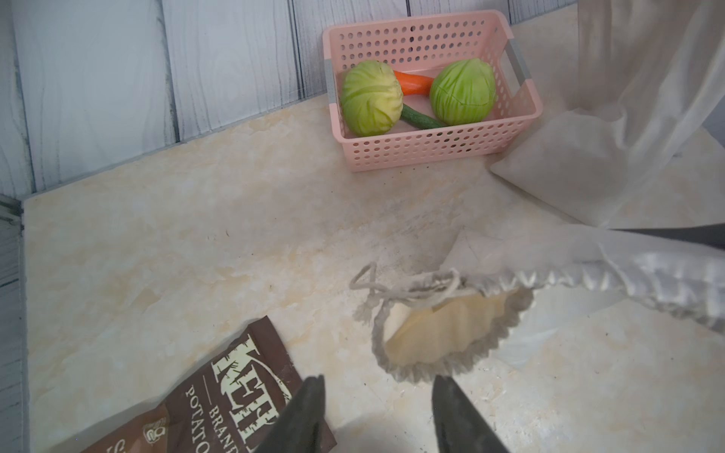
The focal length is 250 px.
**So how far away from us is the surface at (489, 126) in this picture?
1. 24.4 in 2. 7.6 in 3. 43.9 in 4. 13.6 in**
4. 13.6 in

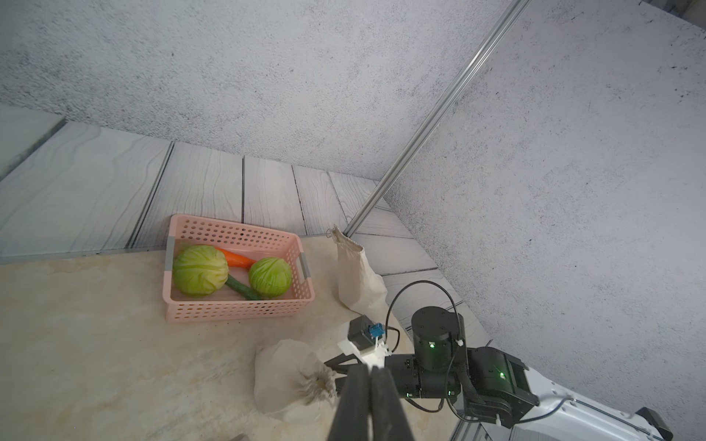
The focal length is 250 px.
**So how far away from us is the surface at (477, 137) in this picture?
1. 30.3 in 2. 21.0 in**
1. 30.3 in

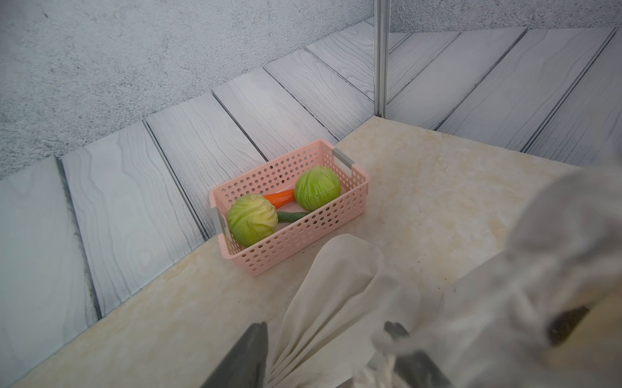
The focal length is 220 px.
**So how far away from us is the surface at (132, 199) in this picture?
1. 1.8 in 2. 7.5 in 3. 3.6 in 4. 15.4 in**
4. 15.4 in

